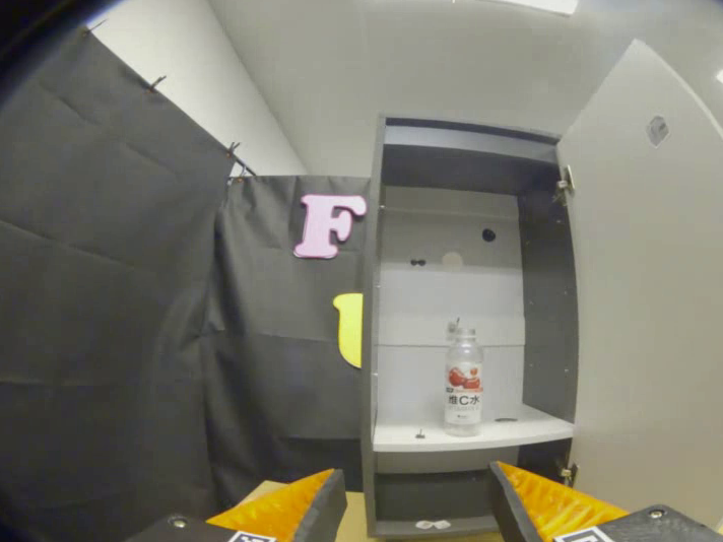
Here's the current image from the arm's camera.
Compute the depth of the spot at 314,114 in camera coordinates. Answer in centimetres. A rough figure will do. Its depth is about 314 cm.
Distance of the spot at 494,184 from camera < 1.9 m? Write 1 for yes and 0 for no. 1
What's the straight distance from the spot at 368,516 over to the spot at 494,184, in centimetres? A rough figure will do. Approximately 95 cm.
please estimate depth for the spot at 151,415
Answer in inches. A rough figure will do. Looks like 34 in.
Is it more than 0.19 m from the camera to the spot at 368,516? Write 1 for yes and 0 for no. 1
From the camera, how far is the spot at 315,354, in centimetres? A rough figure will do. I'd estimate 119 cm.
